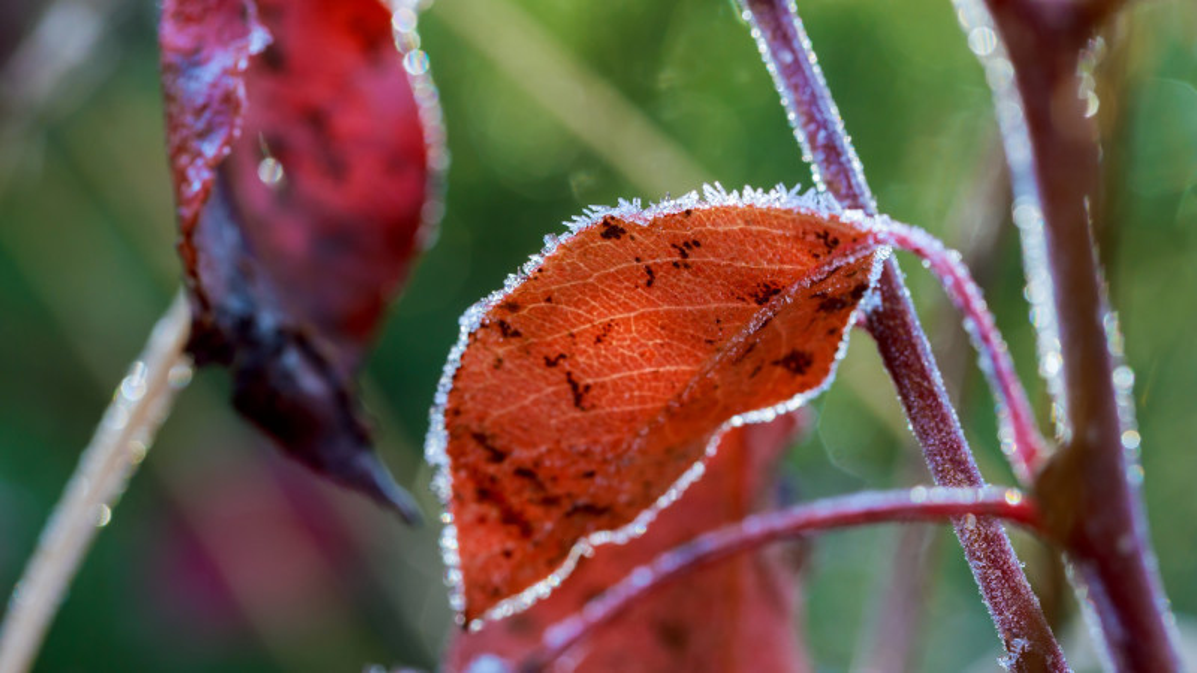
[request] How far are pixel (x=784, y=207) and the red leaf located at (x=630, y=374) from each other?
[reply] Roughly 0.018 metres in a straight line.
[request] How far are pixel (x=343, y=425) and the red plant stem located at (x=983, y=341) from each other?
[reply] Roughly 0.066 metres in a straight line.
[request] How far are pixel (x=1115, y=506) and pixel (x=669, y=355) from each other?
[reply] Roughly 0.039 metres in a straight line.
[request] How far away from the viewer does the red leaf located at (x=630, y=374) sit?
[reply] The camera is 0.135 metres from the red leaf located at (x=630, y=374).
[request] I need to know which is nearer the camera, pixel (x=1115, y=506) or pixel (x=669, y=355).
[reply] Pixel (x=1115, y=506) is in front.
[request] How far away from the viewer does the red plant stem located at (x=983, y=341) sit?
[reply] The red plant stem located at (x=983, y=341) sits about 0.127 metres away.
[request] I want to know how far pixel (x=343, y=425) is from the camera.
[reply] The camera is 0.170 metres from pixel (x=343, y=425).
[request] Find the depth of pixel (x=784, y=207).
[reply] 0.125 metres from the camera.
